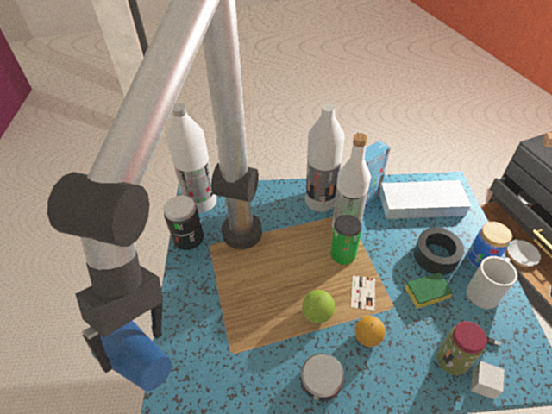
How far apart, point to point, are the mug at pixel (487, 289) and the jar at pixel (489, 242) in inches? Answer in JSON. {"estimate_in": 4.5}
What is the direct line distance between the sponge at pixel (429, 290) and the cup at pixel (136, 357) in inches? Answer in JSON. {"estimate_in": 25.3}
camera to the cup at pixel (136, 357) distance pls
I need it in inches. Answer in JSON. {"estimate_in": 23.7}
distance from camera to the jar at pixel (489, 242) in inches? Answer in JSON. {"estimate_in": 36.3}
